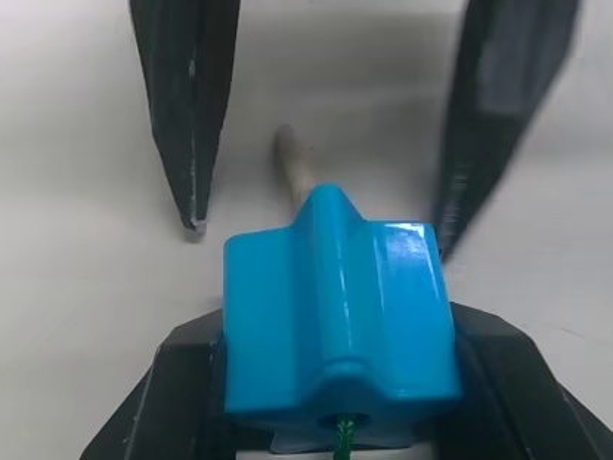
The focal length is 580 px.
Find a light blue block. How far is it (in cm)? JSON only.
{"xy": [337, 323], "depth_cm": 7.0}
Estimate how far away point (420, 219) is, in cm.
11.3
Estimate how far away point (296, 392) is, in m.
0.073
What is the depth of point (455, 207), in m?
0.101
